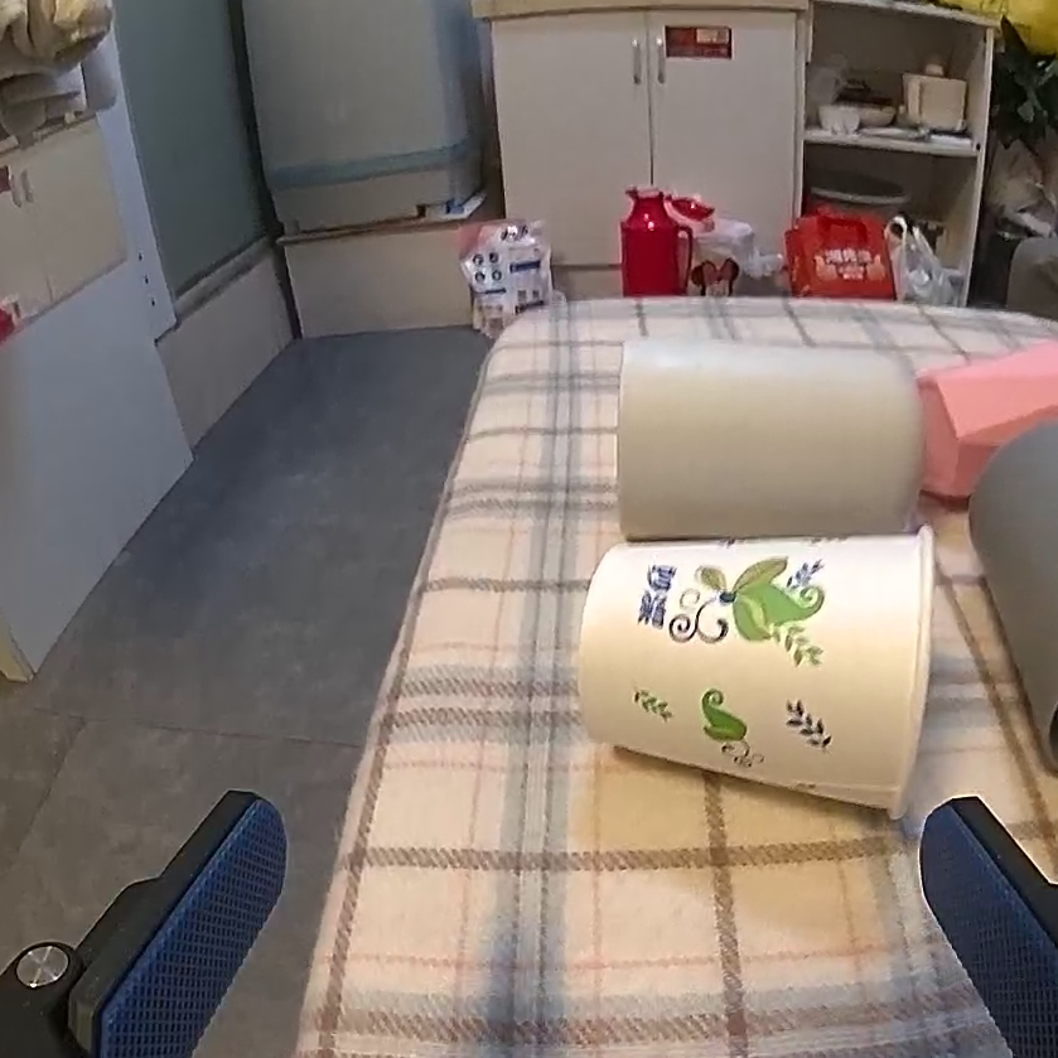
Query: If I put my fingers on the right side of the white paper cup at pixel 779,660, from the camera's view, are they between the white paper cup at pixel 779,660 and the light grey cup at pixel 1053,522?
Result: yes
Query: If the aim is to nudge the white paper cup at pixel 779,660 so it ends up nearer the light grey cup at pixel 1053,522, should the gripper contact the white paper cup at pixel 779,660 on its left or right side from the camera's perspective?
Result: left
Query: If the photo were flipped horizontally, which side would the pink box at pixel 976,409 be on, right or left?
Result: left
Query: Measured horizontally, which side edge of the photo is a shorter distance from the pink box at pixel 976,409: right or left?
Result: right
